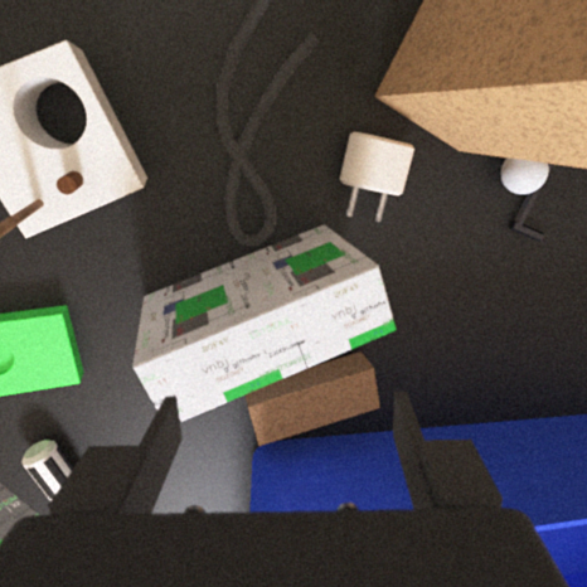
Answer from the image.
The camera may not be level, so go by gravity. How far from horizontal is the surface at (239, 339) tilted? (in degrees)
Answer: 0
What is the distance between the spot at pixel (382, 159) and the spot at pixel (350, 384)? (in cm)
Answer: 14.3
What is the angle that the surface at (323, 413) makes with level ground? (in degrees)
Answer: 0
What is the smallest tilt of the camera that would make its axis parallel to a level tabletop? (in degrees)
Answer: 66
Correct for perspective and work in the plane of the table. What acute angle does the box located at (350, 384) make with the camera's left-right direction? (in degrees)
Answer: 11
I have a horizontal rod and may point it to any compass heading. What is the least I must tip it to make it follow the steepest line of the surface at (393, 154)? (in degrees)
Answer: 0
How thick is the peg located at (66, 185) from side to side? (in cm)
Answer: 0.8
